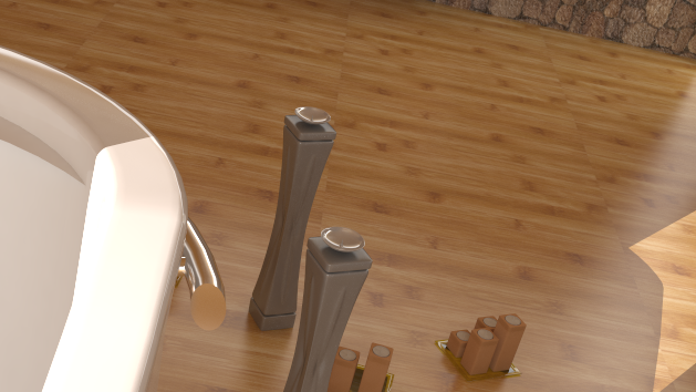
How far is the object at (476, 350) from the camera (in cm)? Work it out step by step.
Edge pixels: (437, 343), (519, 343)
True size ≈ 17.7 cm
Apparent size = 519 - 437 = 82 px
Focal length ≈ 980 px
Distance = focal length * true size / apparent size = 980 * 17.7 / 82 = 211.5 cm
